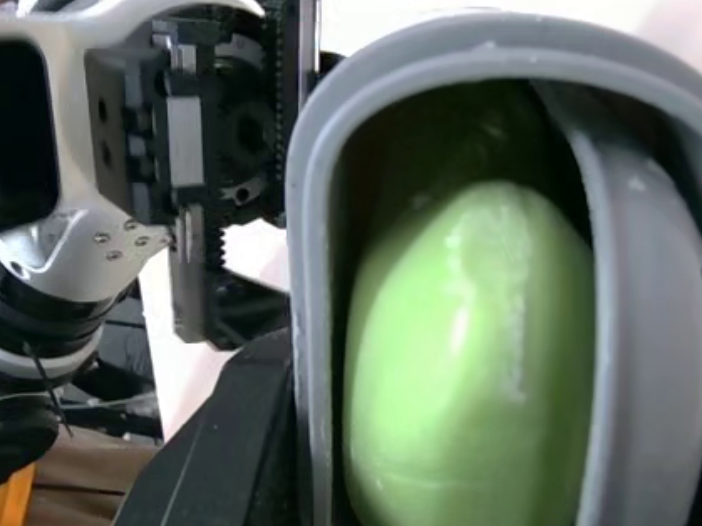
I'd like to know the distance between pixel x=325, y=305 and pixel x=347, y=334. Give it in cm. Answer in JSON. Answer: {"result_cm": 0.4}
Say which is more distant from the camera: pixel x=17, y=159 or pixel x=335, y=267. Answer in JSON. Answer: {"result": "pixel x=17, y=159"}
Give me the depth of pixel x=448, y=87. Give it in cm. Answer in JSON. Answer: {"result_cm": 6.6}
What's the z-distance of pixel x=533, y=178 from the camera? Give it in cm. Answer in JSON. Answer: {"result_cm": 6.2}
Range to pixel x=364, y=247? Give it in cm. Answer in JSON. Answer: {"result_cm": 6.4}
